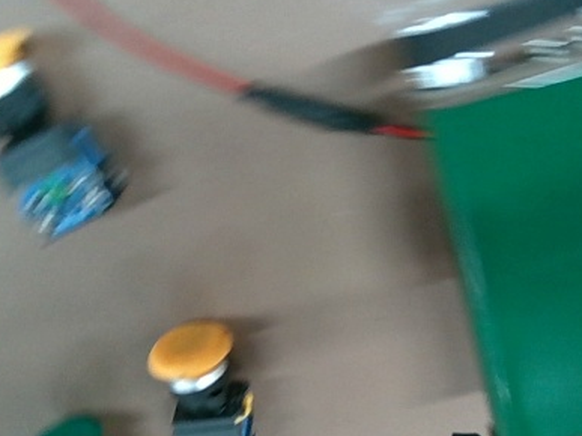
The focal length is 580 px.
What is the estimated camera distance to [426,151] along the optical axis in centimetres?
26.1

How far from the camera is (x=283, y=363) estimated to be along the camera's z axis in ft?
0.995

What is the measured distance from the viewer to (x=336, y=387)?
308 mm

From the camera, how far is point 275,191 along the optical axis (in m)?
0.270

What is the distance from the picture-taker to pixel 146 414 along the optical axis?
1.041ft

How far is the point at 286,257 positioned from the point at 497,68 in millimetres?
135

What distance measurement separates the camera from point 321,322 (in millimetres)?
294

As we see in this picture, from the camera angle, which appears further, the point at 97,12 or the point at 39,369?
the point at 39,369

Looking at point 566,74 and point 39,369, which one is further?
point 39,369

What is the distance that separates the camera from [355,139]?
26.0 cm

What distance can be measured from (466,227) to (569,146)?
0.142 ft

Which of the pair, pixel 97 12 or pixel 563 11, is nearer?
pixel 563 11

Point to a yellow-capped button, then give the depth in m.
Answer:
(199, 390), 0.277 m

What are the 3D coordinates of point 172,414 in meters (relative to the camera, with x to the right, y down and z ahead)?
(-0.064, 0.107, 0.317)

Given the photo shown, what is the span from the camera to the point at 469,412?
1.022 feet

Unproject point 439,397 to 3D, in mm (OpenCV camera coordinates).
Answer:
(80, 97, 308)

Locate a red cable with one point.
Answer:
(90, 9)

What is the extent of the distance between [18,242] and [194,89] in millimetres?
115

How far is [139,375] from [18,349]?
6.2cm
